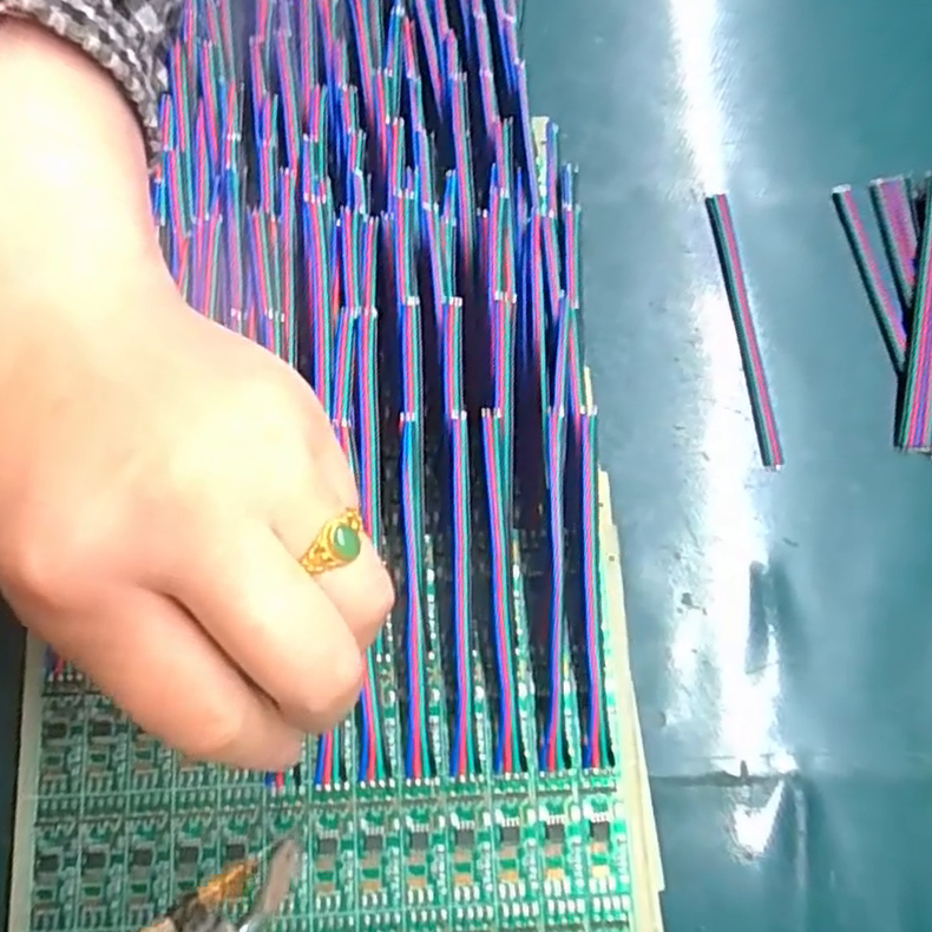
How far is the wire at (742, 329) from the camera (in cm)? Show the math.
Opposite edges: (715, 195), (776, 468)
Real size ≈ 9.4 cm
Size in the image = √((776 − 715)² + (468 − 195)²) = 280 px
Focal length ≈ 740 px
Depth = focal length × real size ÷ size in the image = 740 × 9.4 ÷ 280 = 24.8 cm
